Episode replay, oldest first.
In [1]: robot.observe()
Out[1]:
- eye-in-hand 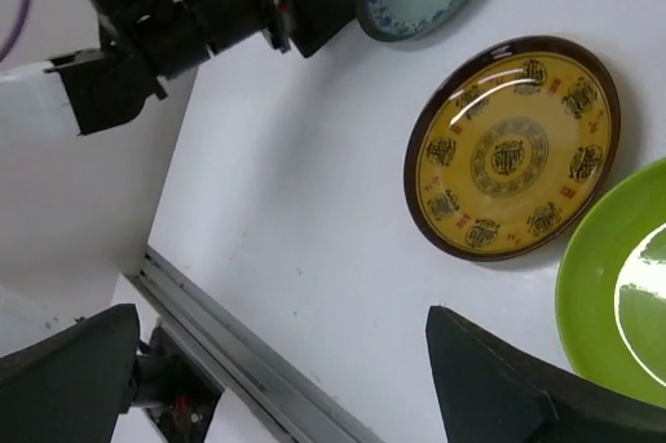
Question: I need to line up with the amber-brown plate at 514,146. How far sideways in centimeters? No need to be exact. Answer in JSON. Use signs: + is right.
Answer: {"right_cm": 15}

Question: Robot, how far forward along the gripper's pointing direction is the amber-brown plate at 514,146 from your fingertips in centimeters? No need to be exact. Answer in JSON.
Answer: {"answer_cm": 19}

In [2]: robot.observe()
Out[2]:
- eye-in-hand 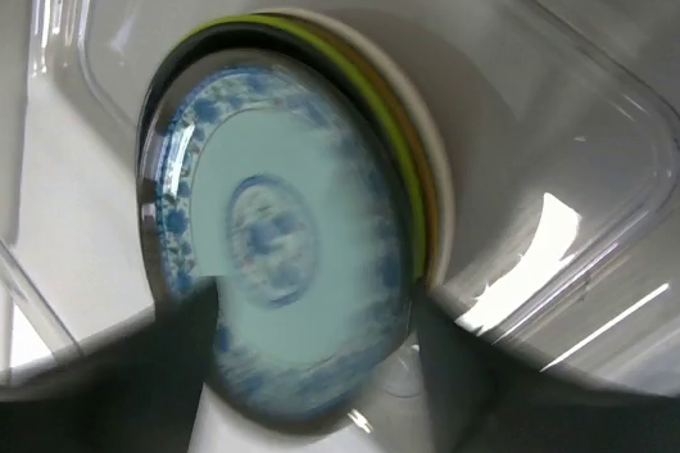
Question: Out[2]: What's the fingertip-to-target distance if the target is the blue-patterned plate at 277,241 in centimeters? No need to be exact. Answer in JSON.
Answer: {"answer_cm": 5}

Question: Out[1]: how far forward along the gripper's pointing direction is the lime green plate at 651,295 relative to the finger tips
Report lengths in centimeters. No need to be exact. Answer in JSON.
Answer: {"answer_cm": 7}

